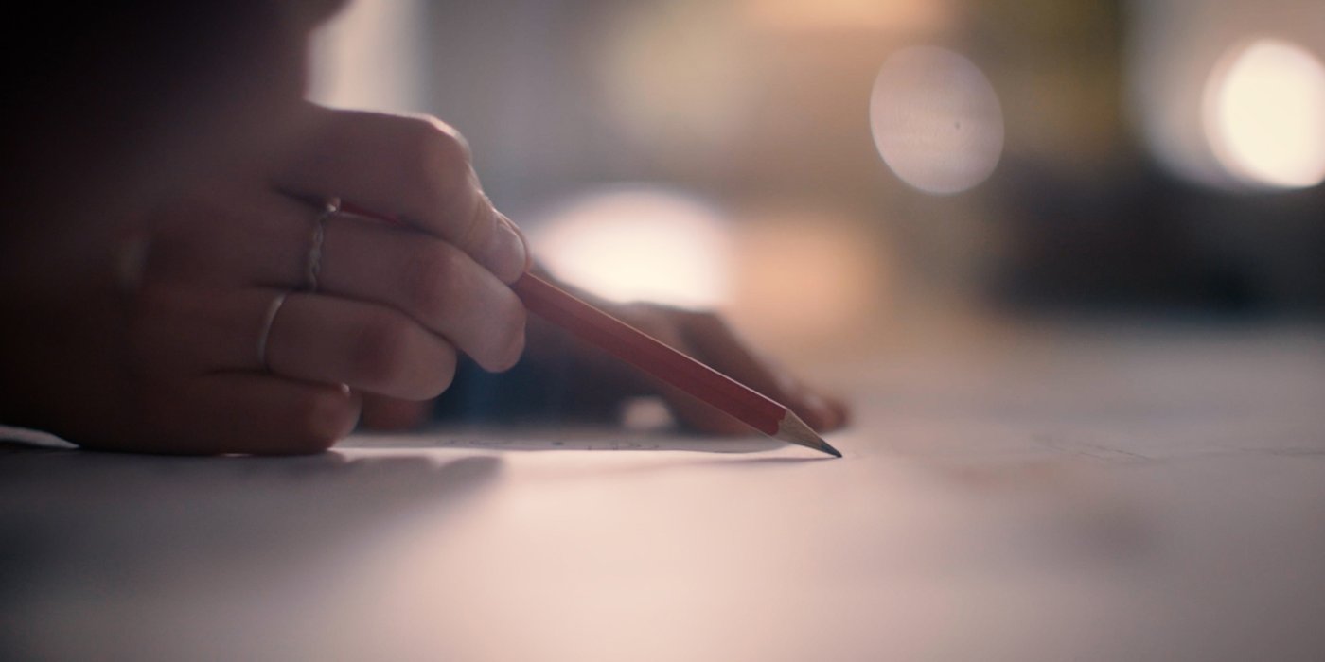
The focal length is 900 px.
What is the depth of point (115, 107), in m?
0.200
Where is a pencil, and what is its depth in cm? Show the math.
Position in the image: (651, 357)
Edge pixels: (344, 202), (838, 453)
Apparent size = sqrt((838 - 344)^2 + (453 - 202)^2) = 554 px
True size ≈ 11.7 cm
Depth = focal length * true size / apparent size = 900 * 11.7 / 554 = 19.0 cm
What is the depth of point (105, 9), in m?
0.201
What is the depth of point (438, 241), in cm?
17.9
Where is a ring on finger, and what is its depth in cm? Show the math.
Position in the image: (317, 245)
Edge pixels: (307, 290), (331, 198)
Apparent size = sqrt((331 - 307)^2 + (290 - 198)^2) = 95 px
True size ≈ 1.9 cm
Depth = focal length * true size / apparent size = 900 * 1.9 / 95 = 18.0 cm
